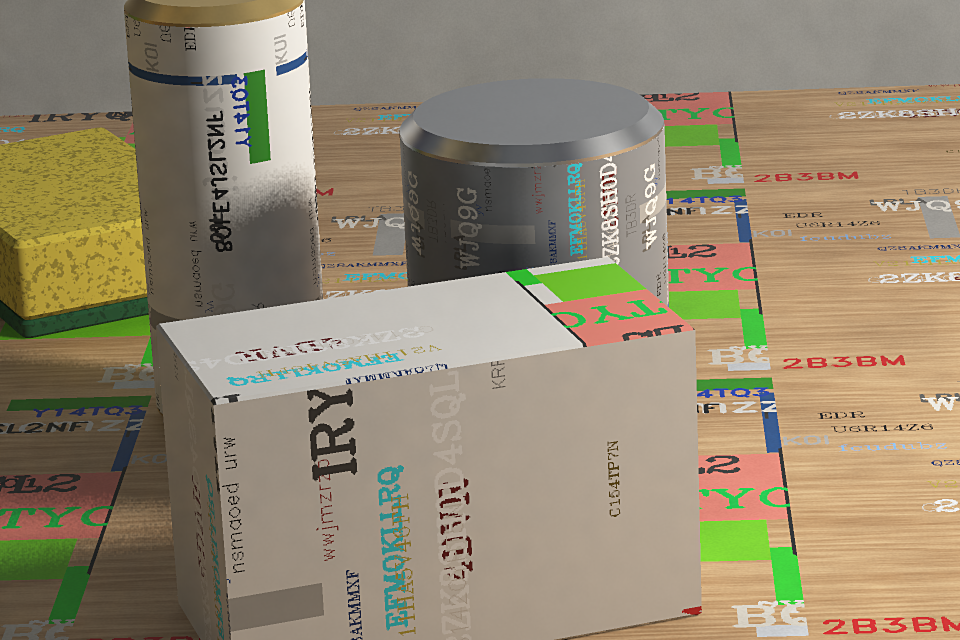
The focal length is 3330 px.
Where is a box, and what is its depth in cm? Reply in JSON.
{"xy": [436, 461], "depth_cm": 83.5}
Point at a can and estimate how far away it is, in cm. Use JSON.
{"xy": [223, 157], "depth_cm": 97.1}
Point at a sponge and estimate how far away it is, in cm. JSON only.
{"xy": [70, 233], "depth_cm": 109.4}
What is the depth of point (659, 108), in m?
1.32
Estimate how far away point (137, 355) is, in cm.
107.8
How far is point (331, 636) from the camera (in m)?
0.84
